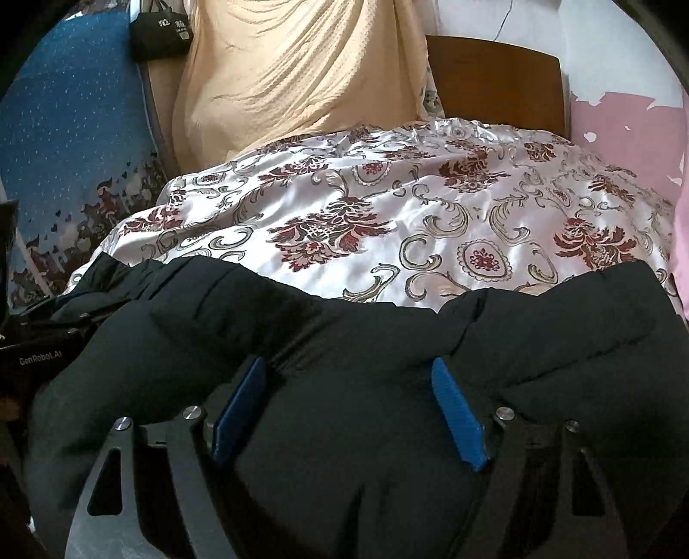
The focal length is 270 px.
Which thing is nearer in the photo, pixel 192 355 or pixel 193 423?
pixel 193 423

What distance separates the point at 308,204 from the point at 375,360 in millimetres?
330

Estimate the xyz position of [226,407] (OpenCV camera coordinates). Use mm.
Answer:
(-38, 37, 73)

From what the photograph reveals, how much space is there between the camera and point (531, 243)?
0.268 m

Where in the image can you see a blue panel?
[72,142]

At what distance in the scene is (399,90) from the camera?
0.955 m

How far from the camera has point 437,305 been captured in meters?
0.213

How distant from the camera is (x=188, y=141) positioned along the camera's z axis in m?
0.912

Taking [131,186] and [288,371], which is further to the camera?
[131,186]

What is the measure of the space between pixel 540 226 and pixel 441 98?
1094mm

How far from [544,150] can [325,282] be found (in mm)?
717

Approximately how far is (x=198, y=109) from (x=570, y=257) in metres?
1.306

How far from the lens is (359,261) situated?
271 millimetres

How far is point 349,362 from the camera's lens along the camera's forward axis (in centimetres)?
11.9

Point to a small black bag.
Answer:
(161,34)

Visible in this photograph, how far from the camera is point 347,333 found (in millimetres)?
130

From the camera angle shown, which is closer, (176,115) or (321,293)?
(321,293)

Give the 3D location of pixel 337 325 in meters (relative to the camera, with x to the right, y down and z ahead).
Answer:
(-0.004, 0.017, 0.132)

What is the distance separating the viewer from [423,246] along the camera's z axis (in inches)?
11.02
